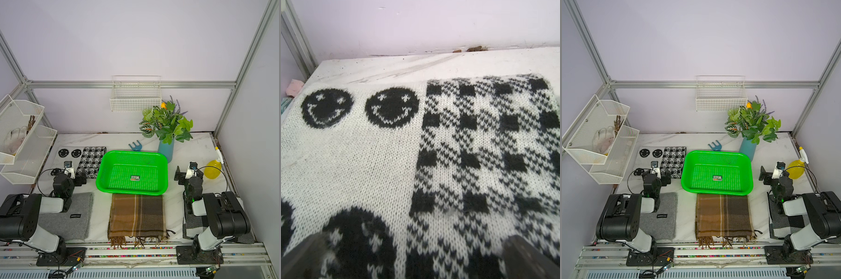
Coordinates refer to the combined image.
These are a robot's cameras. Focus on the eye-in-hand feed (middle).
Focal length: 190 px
Query: How far ahead of the fingertips is the black-and-white knitted scarf at (472, 148), measured along the gripper's pointing direction in cm?
Result: Along the gripper's pointing direction, the black-and-white knitted scarf at (472, 148) lies ahead of the fingertips by 8.9 centimetres.
Query: hmm, the black-and-white knitted scarf at (472, 148)... left of my hand or right?
Result: The black-and-white knitted scarf at (472, 148) is positioned to the gripper's right.
Query: Where does the black-and-white knitted scarf at (472, 148) lie vertically with respect to the gripper's line of approach, according to the wrist camera in cm?
Result: From the hand camera's perspective, the black-and-white knitted scarf at (472, 148) is offset from the gripper centerline by 0.2 centimetres up.
